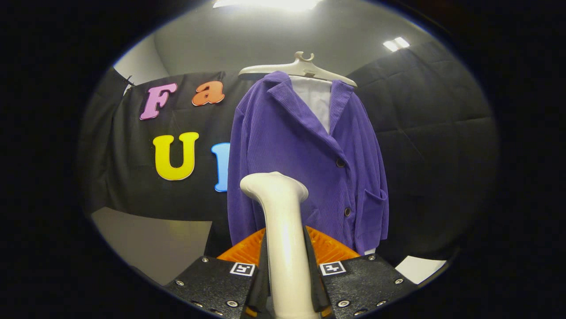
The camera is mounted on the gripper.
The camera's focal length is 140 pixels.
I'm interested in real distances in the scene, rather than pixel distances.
Query: Calculate the distance from the point at (x=219, y=262) to the point at (x=355, y=117). No need to be exact. Don't use digits.
Result: Forty centimetres
Query: how far is the garment steamer seen at (x=283, y=221) from the purple corduroy jacket seen at (x=305, y=163) in real life
No need to be exact. Don't use digits.
Result: Eighteen centimetres
Query: Range to the garment steamer seen at (x=283, y=221)? No need to be exact. Don't use digits.
Result: Eleven centimetres
Query: Estimate how far from the lens the purple corduroy jacket seen at (x=305, y=163) is. No need to be exact. Don't use digits.
Result: Twenty-eight centimetres
